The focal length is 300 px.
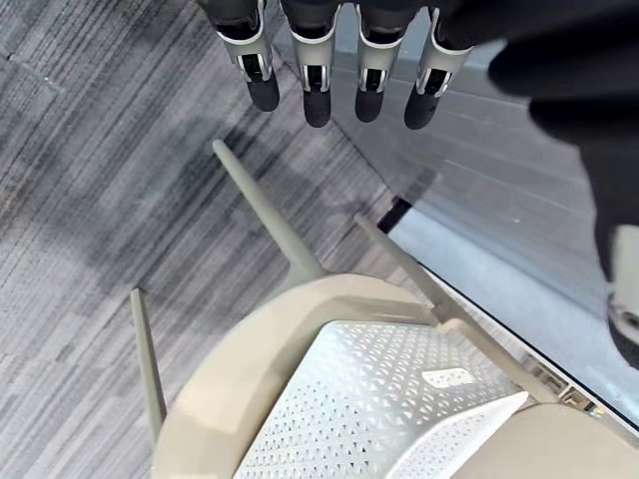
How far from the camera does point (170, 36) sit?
1.630ft

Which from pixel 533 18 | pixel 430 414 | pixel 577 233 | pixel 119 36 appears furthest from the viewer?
pixel 119 36

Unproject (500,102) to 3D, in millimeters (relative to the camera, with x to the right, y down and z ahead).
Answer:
(151, -127, 265)

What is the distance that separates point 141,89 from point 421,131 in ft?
1.545

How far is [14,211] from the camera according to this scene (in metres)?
0.519

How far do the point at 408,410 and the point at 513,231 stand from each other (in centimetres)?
38.3

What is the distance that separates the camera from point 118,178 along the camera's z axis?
56.3 centimetres

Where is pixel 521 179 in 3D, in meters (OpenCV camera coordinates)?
(0.224, -0.079, 0.348)

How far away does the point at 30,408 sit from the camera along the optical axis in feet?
2.359

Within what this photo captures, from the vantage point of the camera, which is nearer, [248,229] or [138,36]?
[138,36]

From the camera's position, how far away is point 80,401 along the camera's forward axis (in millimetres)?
777

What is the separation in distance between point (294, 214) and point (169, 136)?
314mm

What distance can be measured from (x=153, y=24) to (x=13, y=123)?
0.883ft

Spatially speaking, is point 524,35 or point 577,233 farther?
point 577,233

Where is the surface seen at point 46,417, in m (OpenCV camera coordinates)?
(-0.713, 0.431, 0.753)

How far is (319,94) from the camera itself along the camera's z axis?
0.132 meters

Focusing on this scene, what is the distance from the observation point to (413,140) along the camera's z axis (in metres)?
0.470

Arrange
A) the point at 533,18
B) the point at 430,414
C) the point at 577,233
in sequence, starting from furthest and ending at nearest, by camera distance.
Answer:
the point at 577,233
the point at 430,414
the point at 533,18

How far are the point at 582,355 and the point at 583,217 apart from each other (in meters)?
0.410

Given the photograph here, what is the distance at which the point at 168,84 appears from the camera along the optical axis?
52.6cm

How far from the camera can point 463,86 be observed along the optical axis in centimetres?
28.1

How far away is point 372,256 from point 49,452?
1.068 metres

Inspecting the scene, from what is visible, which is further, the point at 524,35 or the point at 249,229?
the point at 249,229
